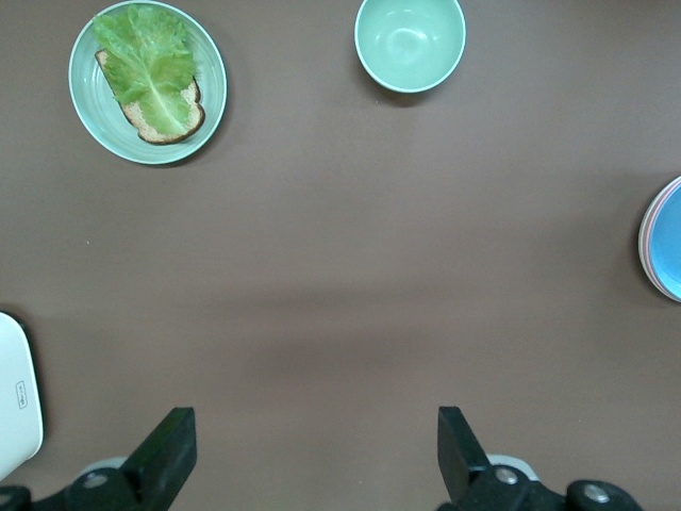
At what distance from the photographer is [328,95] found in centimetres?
55.3

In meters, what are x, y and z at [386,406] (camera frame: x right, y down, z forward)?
(0.065, 0.221, 0.623)

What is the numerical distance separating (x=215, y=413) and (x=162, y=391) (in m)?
0.09

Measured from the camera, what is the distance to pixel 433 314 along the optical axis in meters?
0.60

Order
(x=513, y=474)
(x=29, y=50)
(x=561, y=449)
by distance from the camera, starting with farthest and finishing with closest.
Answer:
(x=561, y=449), (x=29, y=50), (x=513, y=474)

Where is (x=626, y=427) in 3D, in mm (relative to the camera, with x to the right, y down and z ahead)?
(440, 261, 637)

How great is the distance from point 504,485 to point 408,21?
21.96 inches

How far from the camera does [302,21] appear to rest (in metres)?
0.54

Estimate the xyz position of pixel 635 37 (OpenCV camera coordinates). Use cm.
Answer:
(39.2, -29.8, 55.0)

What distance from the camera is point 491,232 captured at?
0.59 meters

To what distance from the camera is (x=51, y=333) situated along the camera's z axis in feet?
1.95

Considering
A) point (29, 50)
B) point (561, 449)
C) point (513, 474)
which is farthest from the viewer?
point (561, 449)

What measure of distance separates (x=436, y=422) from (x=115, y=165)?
0.59 m

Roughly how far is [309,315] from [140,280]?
0.24m

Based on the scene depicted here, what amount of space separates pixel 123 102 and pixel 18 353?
14.80 inches

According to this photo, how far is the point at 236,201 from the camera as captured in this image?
572 mm

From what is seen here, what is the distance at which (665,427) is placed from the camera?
0.64 m

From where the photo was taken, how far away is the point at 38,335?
0.60 metres

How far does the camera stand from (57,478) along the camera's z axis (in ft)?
2.07

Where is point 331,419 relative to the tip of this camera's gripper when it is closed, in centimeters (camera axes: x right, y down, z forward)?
(-0.8, 18.0, 46.0)

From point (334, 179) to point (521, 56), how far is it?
301mm

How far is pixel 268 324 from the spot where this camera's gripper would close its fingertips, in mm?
447

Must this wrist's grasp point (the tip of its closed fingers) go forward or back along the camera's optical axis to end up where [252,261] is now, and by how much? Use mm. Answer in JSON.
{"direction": "forward", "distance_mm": 420}

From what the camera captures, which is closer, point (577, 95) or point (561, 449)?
point (577, 95)

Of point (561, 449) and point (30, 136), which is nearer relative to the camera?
point (30, 136)

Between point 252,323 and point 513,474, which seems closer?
point 513,474

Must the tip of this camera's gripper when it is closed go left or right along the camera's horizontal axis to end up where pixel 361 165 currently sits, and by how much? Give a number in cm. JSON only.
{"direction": "right", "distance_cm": 3.4}
